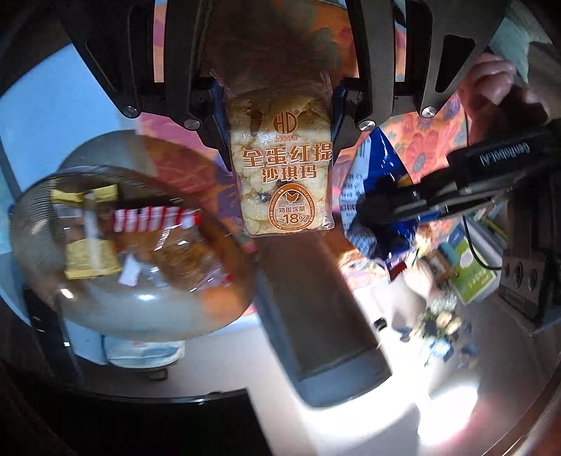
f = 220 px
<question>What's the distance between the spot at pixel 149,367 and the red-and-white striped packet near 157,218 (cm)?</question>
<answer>38.4 centimeters</answer>
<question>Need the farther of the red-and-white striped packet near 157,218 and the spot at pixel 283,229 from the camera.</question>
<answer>The red-and-white striped packet near 157,218</answer>
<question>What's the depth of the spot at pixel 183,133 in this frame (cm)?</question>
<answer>14.0 centimeters</answer>
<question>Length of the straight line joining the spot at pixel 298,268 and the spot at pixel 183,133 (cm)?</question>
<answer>13.8 centimeters</answer>
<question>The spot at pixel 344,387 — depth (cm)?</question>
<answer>10.2 centimeters</answer>
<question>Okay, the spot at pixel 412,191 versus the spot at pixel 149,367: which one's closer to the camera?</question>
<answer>The spot at pixel 412,191</answer>
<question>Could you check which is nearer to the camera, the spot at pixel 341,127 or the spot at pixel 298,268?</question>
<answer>The spot at pixel 341,127</answer>
